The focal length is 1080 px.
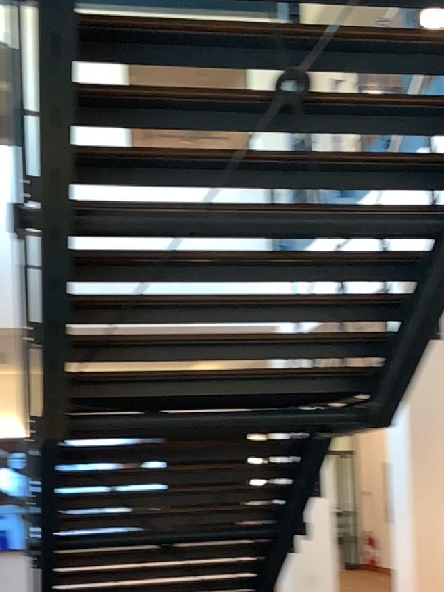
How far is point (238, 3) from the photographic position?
4.54 metres

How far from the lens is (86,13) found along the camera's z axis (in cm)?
449

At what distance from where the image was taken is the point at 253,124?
5.02 metres

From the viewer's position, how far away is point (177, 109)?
4.92 metres

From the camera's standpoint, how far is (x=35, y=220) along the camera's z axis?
16.5ft

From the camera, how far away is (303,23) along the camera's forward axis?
465 centimetres
